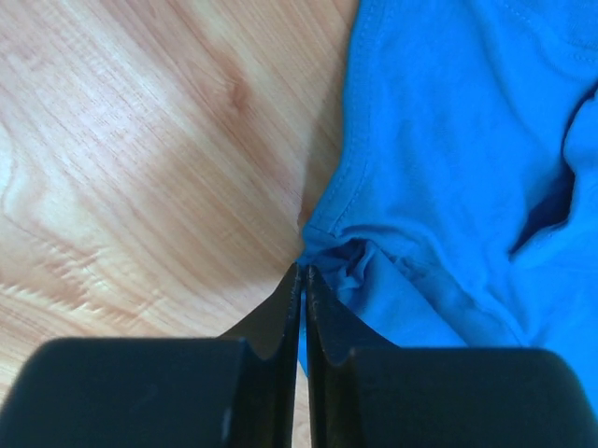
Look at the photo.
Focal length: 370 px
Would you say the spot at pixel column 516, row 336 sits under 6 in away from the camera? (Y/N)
N.
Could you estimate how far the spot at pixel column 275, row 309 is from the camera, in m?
0.097 m.
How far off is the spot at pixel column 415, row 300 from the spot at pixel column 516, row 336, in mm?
77 mm.
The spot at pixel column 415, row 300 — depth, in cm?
16.8 cm.
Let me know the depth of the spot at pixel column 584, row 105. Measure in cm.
14.9 cm.
